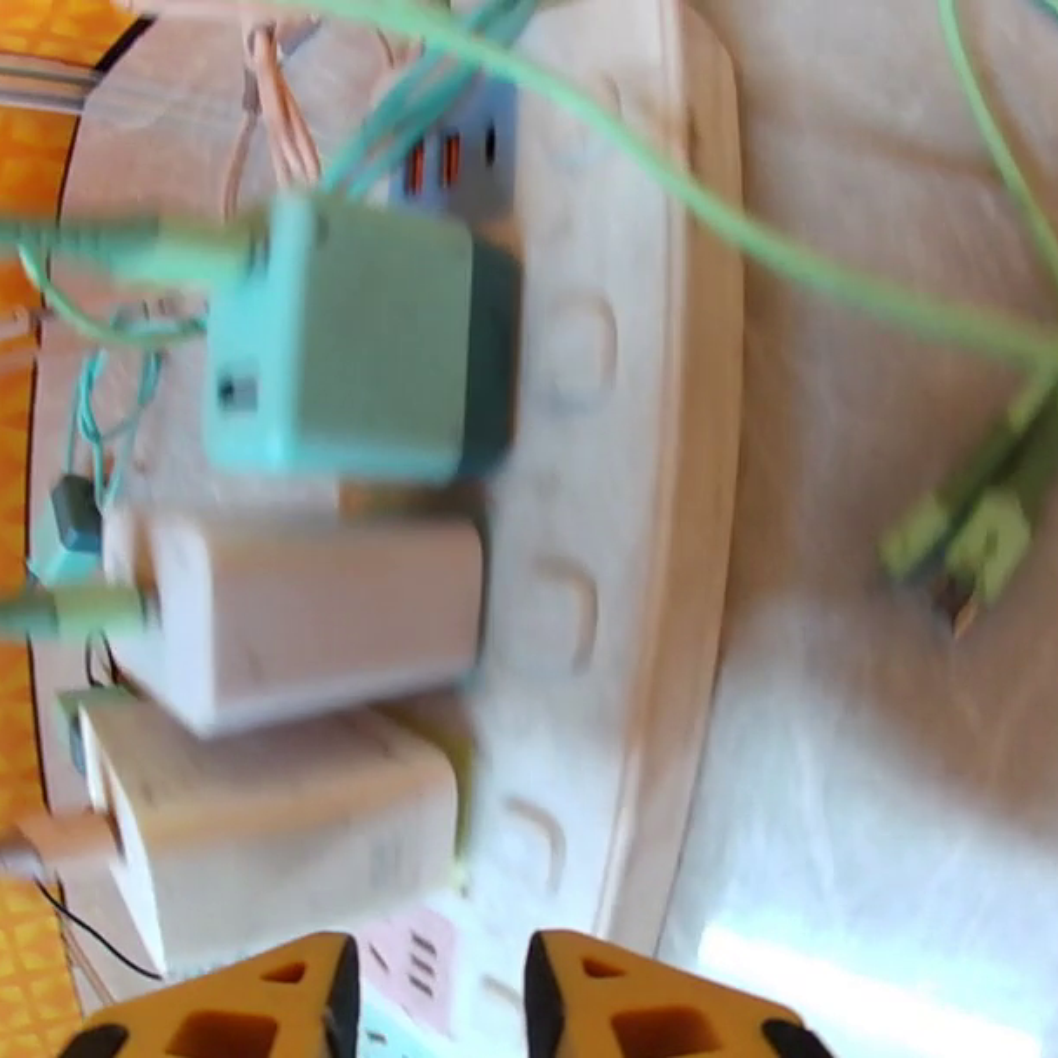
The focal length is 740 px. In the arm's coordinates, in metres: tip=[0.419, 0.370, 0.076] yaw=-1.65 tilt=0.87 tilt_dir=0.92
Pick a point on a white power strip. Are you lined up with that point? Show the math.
White power strip: at (627, 437)
Going straight down, the gripper lands at: (598, 856)
Error right in the image ≈ 0.005 m
Error up in the image ≈ 0.068 m
Image right, in the arm's axes = (cos(yaw), sin(yaw)) = (cos(-1.65), sin(-1.65)) = (-0.079, -0.997)
Image up, in the arm's axes = (-sin(yaw), cos(yaw)) = (0.997, -0.079)
Move = error right × image right + error up × image up = 0.005 × (-0.079, -0.997) + 0.068 × (0.997, -0.079) = (0.067, -0.010) m
New position = tip + move = (0.419, 0.370) + (0.067, -0.010) = (0.486, 0.360) m
Length of the move = √(0.067² + (-0.010)²) = 0.068 m
Lined up (within 0.02 m)? 0.068 ≥ 0.02, so no
